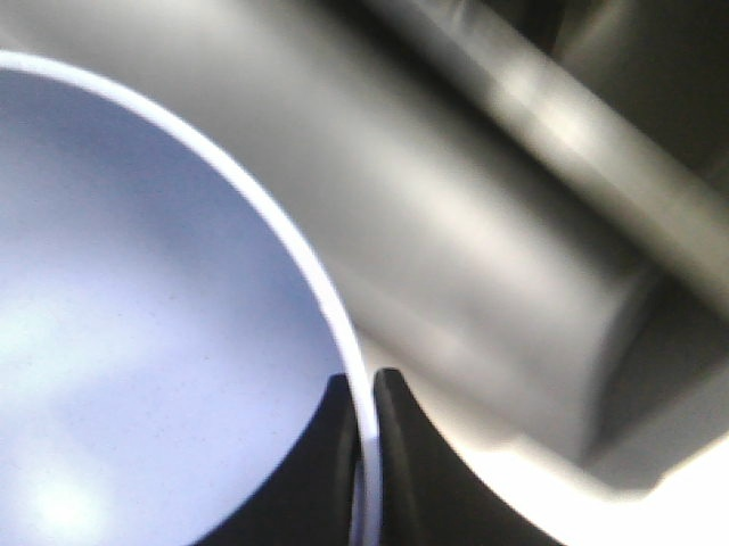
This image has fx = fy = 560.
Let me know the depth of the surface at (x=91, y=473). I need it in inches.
6 inches
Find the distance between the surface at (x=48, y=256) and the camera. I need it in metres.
0.14 metres
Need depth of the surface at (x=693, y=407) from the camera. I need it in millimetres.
232 millimetres
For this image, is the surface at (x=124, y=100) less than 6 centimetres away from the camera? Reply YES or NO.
NO
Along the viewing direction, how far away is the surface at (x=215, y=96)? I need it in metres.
0.23 metres
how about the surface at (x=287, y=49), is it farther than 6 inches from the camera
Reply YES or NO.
YES
